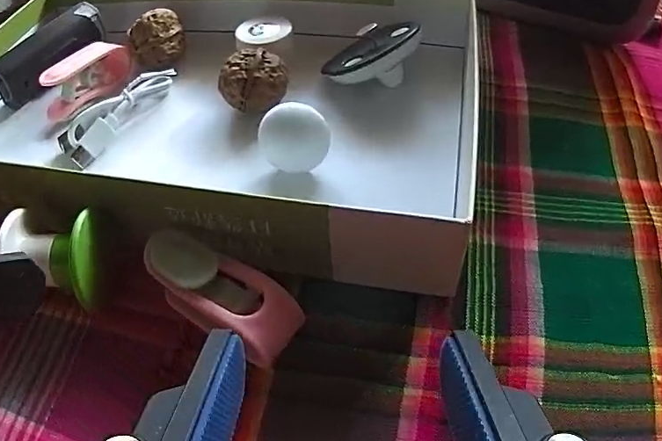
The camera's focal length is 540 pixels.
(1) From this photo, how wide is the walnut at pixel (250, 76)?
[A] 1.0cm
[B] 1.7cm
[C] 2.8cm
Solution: [C]
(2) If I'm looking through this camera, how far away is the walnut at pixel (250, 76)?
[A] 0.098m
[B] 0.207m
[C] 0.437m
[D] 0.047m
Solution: [B]
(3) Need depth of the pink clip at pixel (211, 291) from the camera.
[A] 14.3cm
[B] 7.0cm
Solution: [A]
